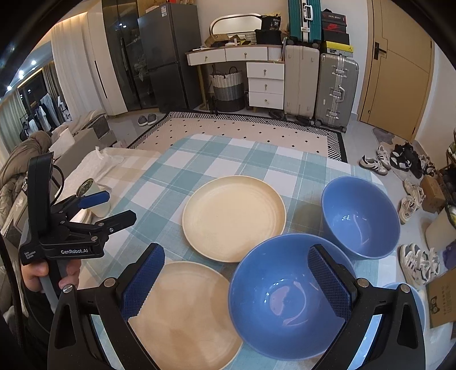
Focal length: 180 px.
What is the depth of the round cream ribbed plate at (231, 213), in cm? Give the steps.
Real span: about 21.4 cm
Edges: (190, 244), (273, 188)
Span in the image = sqrt((273 - 190)^2 + (244 - 188)^2) = 100 px
Distance from the camera = focal length * real span / span in the image = 180 * 21.4 / 100 = 38.5 cm
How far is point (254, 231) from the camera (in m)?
0.35
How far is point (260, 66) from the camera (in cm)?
136.4
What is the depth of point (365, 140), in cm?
144.1
